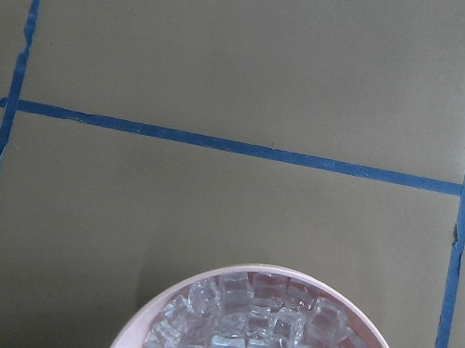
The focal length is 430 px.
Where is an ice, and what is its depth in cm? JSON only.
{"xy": [269, 285], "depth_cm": 32.3}
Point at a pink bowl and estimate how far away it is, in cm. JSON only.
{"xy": [137, 328], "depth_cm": 29.0}
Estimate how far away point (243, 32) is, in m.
0.383
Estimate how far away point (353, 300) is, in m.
0.367
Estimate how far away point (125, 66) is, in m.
0.381
